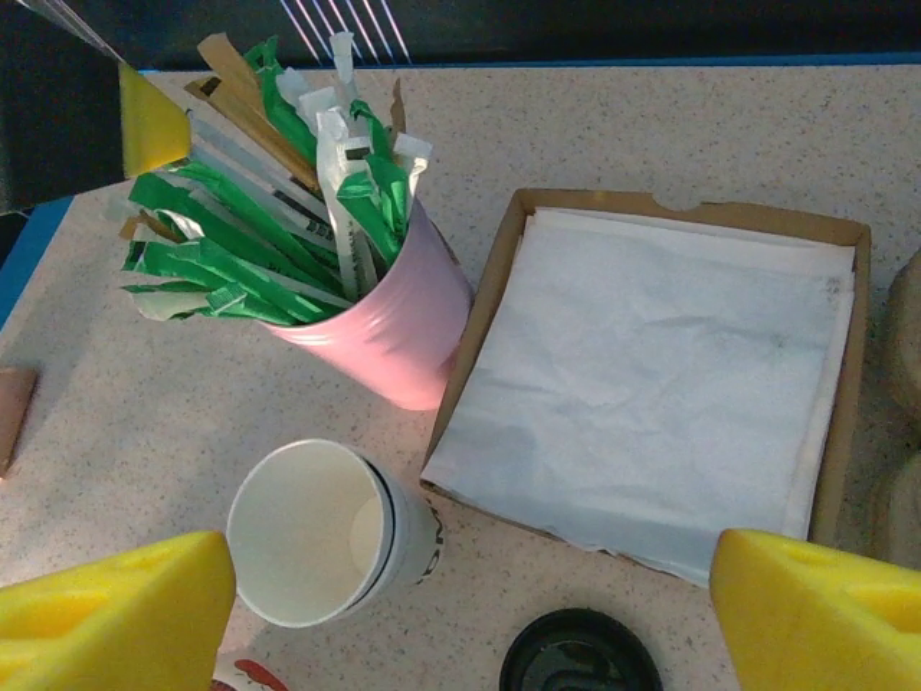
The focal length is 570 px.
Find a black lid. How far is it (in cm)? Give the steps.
Position in the image: (579, 655)
Edge pixels: (508, 649), (645, 649)
Span in pixels = 645 - 508 = 137 px
True span ≈ 7.5 cm
Depth = focal length * true span / span in pixels = 570 * 7.5 / 137 = 31.2 cm
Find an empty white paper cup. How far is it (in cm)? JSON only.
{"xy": [324, 534], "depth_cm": 34.7}
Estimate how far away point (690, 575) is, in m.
0.274
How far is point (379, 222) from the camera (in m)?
0.255
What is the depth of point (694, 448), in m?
0.321
